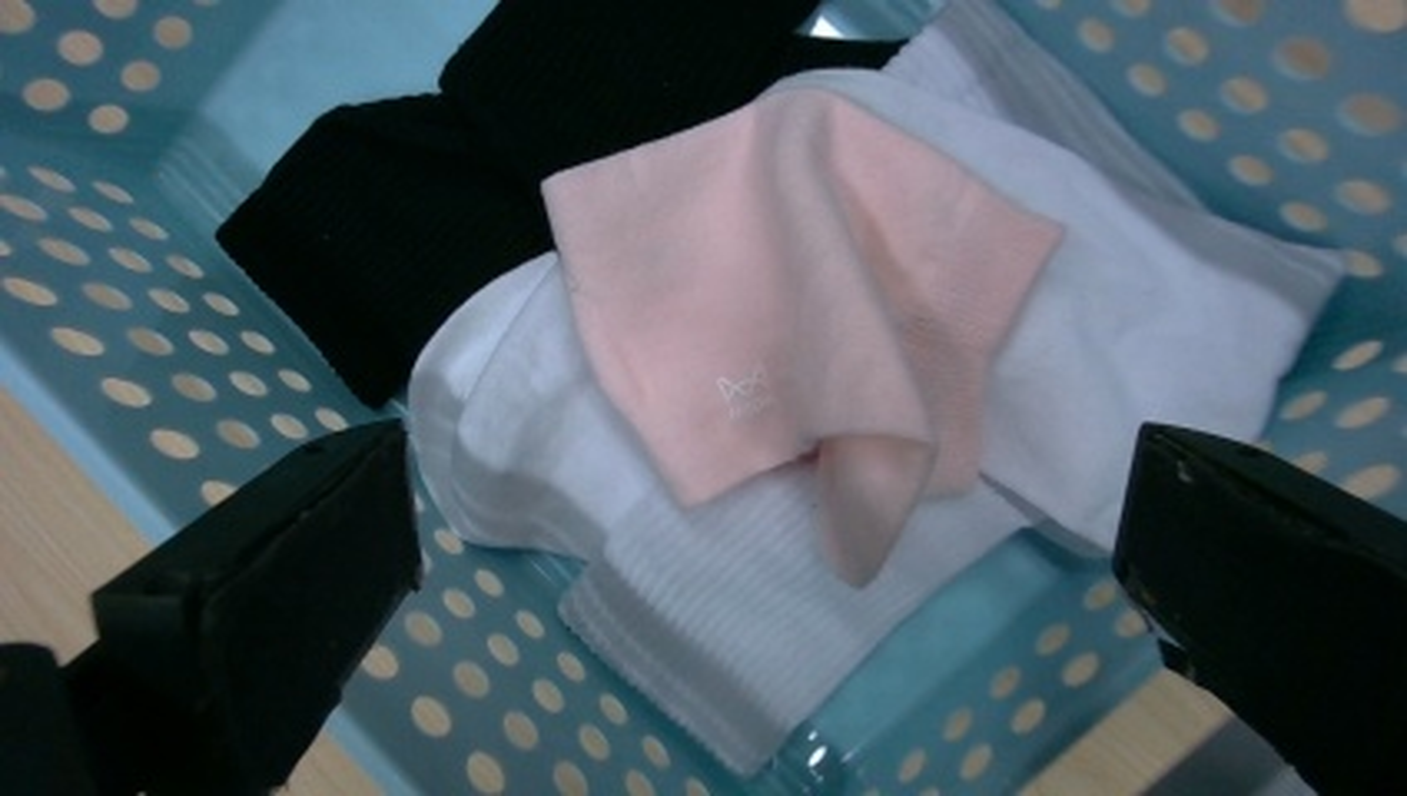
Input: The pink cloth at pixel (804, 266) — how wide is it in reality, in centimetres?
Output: The pink cloth at pixel (804, 266): about 10.6 cm.
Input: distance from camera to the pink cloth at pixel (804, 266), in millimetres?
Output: Close to 142 mm.
